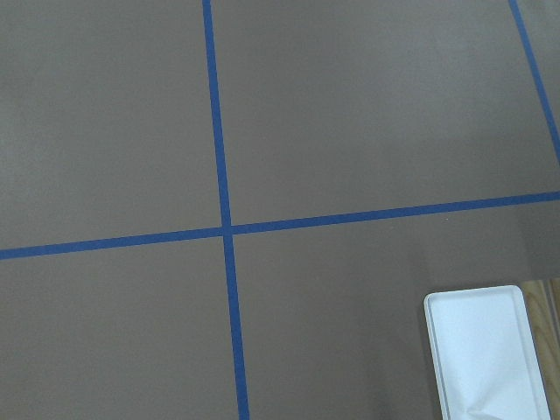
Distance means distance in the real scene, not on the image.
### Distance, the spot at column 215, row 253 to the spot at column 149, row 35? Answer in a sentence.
The spot at column 215, row 253 and the spot at column 149, row 35 sit about 27.8 centimeters from each other.

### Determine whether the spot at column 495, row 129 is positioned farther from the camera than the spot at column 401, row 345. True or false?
True

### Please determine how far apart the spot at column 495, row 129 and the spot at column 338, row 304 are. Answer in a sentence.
Measured in 3D, the distance from the spot at column 495, row 129 to the spot at column 338, row 304 is 28.5 centimeters.

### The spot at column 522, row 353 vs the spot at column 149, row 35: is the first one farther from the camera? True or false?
False

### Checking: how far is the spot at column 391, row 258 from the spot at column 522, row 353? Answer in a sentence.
The straight-line distance between the spot at column 391, row 258 and the spot at column 522, row 353 is 16.4 centimeters.

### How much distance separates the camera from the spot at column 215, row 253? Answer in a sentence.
The spot at column 215, row 253 is at a depth of 43.1 centimeters.

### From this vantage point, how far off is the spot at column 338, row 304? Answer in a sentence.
The distance from the camera to the spot at column 338, row 304 is 42.5 centimeters.

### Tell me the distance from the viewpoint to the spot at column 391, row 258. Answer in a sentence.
As far as I can tell, the spot at column 391, row 258 is 44.1 centimeters from the camera.

